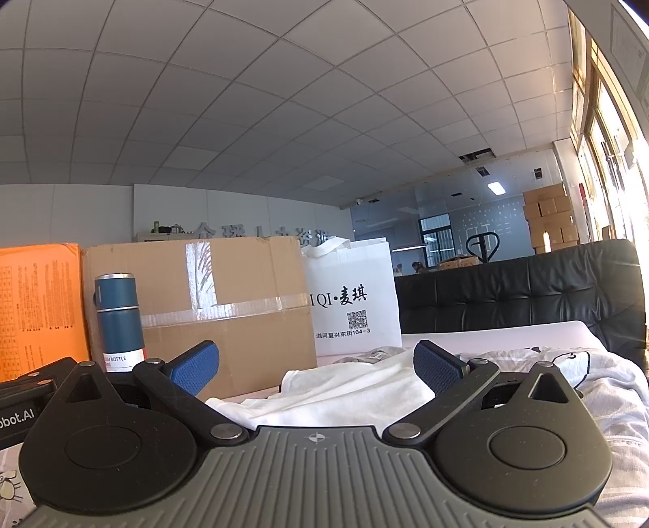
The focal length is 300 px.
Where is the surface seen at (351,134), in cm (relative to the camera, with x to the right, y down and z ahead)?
(42.5, -157.3, 325.3)

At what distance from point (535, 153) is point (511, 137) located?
85.1cm

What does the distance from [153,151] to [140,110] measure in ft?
2.682

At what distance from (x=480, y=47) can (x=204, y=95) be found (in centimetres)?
236.5

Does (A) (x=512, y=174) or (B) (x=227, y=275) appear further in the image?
(A) (x=512, y=174)

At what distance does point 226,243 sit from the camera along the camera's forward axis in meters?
0.511

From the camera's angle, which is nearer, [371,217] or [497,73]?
[497,73]

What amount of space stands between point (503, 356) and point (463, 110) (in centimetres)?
338.8

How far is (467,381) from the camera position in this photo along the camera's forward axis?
0.074 meters

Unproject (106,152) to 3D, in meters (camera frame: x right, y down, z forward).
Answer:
(-2.266, -1.275, 2.545)

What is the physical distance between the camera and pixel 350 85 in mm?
2324

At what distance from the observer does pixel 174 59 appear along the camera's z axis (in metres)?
1.620

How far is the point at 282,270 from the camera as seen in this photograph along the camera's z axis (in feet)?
1.827

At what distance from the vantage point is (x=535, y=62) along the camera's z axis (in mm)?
1708

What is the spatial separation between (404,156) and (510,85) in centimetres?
196.7

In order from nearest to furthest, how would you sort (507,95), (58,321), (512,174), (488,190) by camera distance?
(58,321) < (507,95) < (512,174) < (488,190)

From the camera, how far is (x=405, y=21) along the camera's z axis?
4.972 ft

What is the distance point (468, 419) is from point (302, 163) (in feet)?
13.526

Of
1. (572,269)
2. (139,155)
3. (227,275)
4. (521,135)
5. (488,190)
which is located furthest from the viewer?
(488,190)

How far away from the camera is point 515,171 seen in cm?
434.7

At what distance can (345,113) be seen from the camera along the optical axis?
2791 mm

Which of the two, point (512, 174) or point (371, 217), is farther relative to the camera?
point (371, 217)

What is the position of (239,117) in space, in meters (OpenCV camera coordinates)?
(-0.722, -1.479, 2.619)
